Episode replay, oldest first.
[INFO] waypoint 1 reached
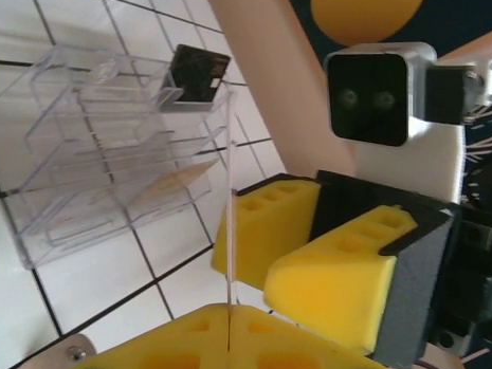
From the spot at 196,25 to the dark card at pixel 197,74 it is 323 millimetres.
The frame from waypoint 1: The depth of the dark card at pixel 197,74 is 341 millimetres.
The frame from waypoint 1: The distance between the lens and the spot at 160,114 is 326 millimetres.
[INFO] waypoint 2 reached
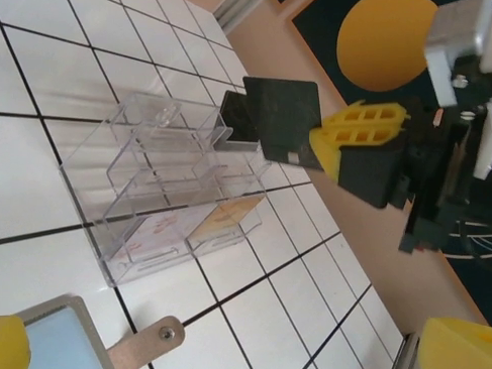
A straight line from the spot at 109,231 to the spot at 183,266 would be 78 millimetres long.
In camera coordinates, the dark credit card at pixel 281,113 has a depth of 298 millimetres.
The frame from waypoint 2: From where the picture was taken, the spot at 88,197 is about 309 millimetres away.
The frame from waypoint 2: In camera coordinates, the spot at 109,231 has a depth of 305 millimetres.
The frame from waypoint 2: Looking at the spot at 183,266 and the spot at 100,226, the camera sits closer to the spot at 100,226.
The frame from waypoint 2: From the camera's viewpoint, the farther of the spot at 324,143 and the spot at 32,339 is the spot at 324,143.
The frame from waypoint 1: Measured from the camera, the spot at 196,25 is 624 millimetres away.
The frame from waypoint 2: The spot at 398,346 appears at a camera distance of 633 millimetres.
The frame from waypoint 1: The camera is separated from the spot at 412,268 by 143 millimetres.
